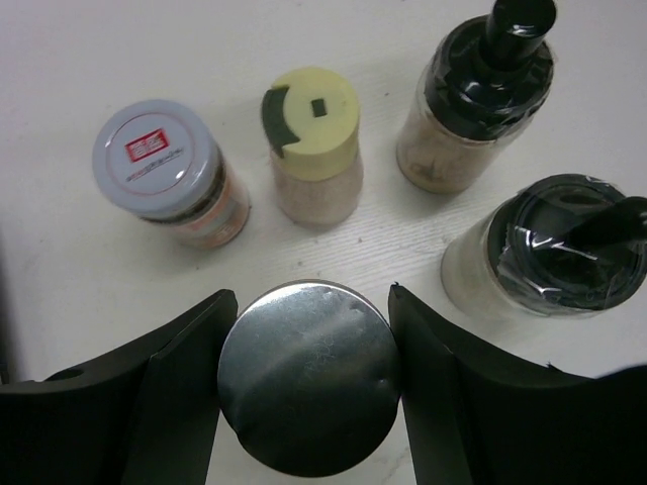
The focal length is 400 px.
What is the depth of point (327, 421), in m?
0.107
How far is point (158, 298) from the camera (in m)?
0.278
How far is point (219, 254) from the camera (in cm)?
28.4
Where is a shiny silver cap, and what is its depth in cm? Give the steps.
Pixel: (308, 371)
Edge pixels: (217, 378), (399, 378)
Size in the image = 399 - 217 = 182 px
Physical size ≈ 5.0 cm
Depth = focal length × physical size / size in the image = 400 × 5.0 / 182 = 11.0 cm
